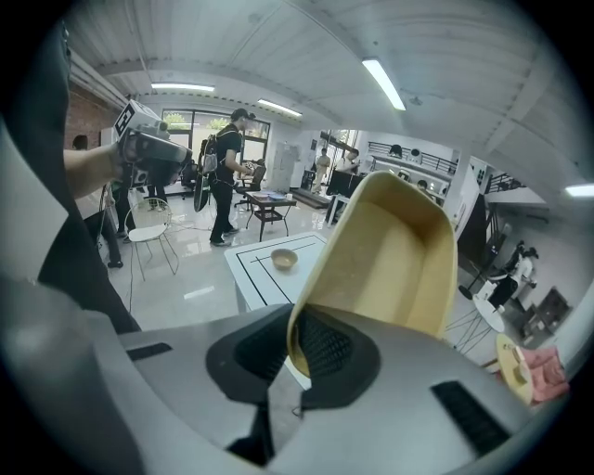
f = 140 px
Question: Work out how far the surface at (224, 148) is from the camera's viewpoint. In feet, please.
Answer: The surface at (224, 148) sits about 4.4 feet away.

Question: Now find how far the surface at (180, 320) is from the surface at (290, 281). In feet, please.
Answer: Just about 3.8 feet.

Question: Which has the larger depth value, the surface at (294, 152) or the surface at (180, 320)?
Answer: The surface at (294, 152), it's more distant.

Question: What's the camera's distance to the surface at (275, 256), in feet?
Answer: Approximately 1.9 feet.

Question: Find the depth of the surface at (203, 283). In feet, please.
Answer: Close to 4.1 feet.

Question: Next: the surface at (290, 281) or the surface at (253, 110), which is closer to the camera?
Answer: Should be the surface at (290, 281).

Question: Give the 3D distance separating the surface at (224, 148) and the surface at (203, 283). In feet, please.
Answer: Somewhere around 4.9 feet.

